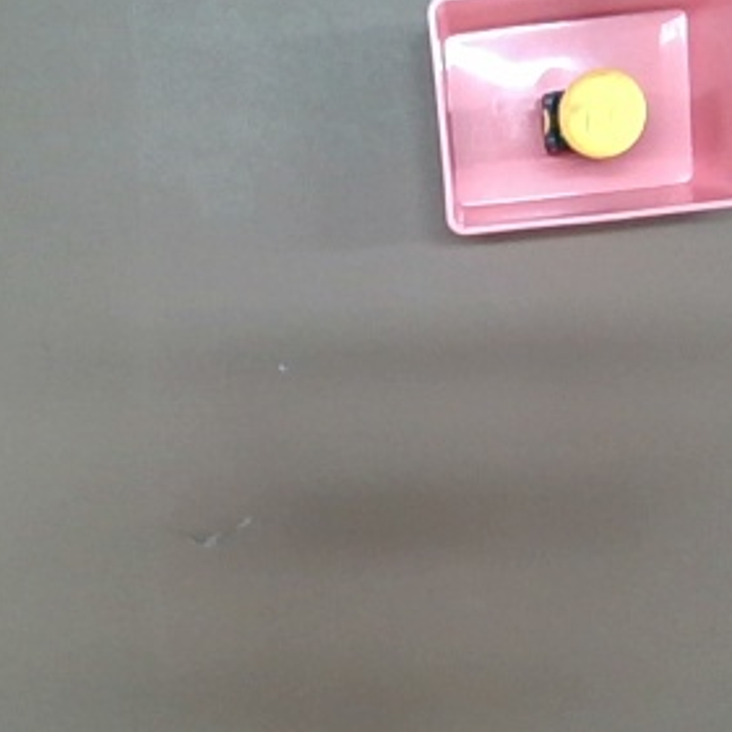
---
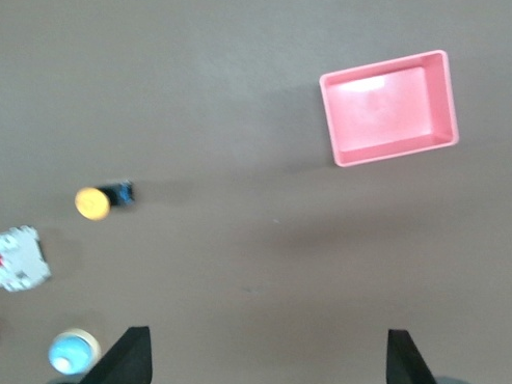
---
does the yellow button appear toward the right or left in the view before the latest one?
right
